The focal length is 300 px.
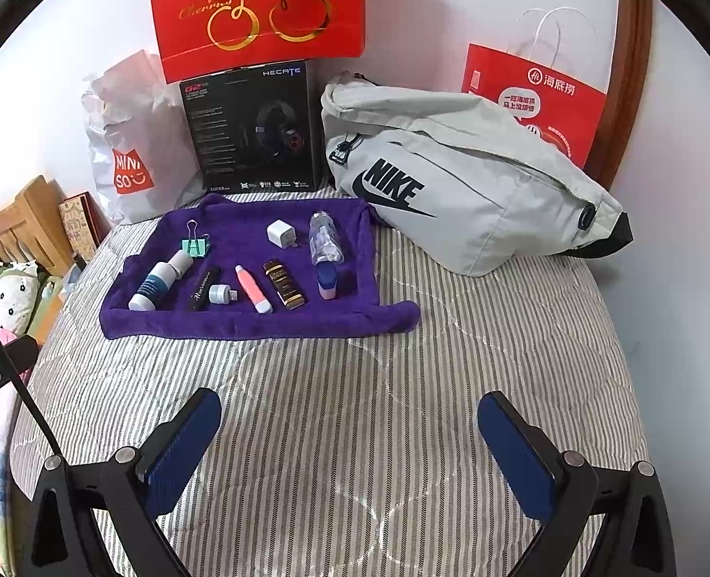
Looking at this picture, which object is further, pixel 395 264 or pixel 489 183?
pixel 395 264

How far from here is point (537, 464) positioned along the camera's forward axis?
6.0cm

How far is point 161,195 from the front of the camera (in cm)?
43.3

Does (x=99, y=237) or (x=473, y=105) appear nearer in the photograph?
(x=473, y=105)

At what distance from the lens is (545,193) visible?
9.87 inches

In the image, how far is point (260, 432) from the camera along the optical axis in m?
0.25

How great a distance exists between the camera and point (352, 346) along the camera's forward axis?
30.9 cm

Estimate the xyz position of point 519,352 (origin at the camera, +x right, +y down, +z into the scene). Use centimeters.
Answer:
(18.8, 7.0, 30.1)

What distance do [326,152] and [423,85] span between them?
20.7cm

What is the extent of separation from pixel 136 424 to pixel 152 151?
0.39m

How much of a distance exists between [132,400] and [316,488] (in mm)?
228

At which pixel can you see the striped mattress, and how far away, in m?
[344,388], 0.279 m

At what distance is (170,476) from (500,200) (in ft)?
1.08

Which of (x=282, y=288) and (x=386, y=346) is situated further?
(x=282, y=288)

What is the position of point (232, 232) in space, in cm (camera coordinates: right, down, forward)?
(-18.4, -8.6, 42.4)

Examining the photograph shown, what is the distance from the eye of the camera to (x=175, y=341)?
307 mm

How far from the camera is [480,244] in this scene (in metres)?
0.32

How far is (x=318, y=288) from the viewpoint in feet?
1.15
